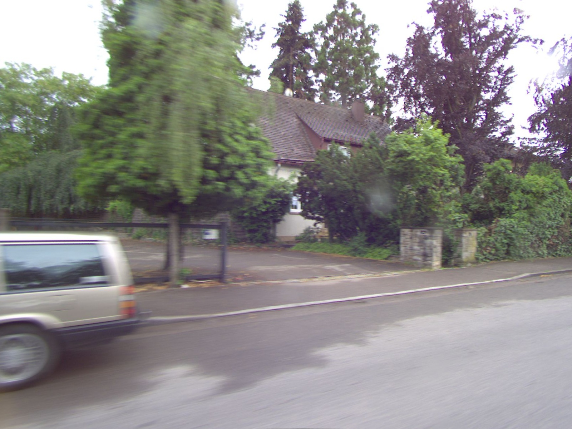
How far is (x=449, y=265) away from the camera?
1200 cm

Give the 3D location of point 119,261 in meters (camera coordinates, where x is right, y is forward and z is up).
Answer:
(-1.81, 3.94, -0.50)

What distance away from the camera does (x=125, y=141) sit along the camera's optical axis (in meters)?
6.86

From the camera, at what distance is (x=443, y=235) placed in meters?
13.4

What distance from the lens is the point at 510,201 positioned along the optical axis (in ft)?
45.8

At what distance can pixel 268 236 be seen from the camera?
60.0 ft

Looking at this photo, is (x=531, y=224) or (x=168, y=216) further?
(x=531, y=224)

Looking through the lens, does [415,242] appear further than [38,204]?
No

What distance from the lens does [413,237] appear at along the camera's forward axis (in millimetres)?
12378

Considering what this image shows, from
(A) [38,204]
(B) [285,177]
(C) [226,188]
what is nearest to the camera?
(C) [226,188]

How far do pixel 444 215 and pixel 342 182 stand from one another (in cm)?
421

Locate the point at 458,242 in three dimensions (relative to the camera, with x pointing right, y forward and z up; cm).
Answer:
(631, 1253, -100)

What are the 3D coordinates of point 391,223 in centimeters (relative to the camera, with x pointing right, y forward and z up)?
(409, 1339, -35)

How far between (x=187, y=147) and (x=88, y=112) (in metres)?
2.96

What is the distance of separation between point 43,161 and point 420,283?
101 ft

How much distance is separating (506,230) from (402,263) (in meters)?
4.75

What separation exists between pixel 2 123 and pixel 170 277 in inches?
1219

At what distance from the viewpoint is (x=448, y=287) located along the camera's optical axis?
8.44 meters

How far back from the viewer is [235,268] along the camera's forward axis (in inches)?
415

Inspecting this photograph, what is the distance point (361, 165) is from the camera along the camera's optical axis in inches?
522

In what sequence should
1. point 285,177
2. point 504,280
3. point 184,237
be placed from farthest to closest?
point 285,177 → point 504,280 → point 184,237

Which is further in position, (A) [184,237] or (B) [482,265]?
(B) [482,265]

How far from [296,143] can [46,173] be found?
19264 mm
